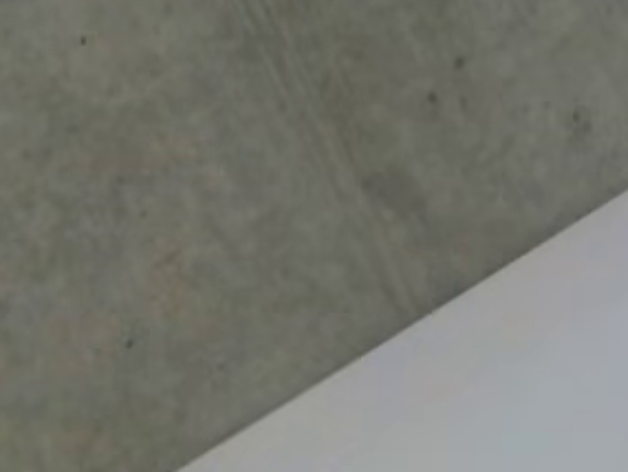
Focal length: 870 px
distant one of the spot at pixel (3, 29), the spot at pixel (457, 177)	spot at pixel (457, 177)
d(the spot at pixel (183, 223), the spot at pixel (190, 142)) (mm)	62
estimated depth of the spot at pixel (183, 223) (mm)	653
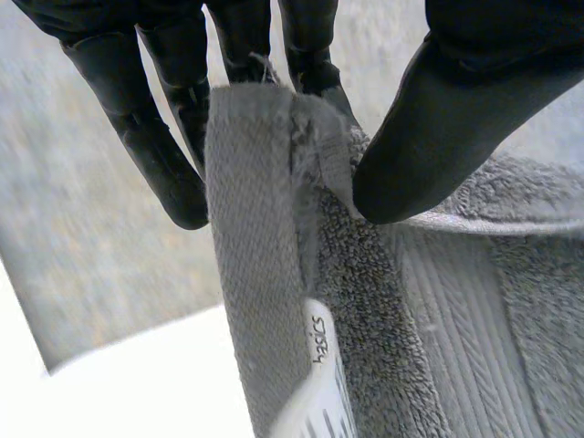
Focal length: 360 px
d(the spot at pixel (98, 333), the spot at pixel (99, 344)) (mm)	20
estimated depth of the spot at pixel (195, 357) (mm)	503
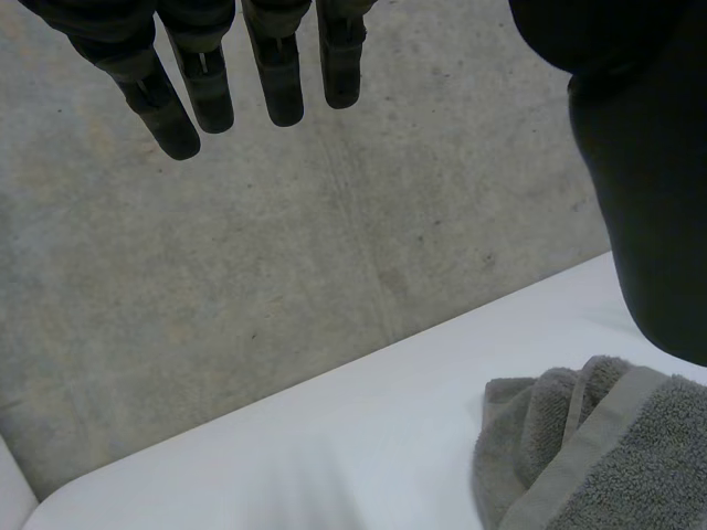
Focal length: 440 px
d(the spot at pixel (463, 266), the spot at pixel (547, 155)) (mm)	251
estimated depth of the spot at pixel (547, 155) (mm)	764
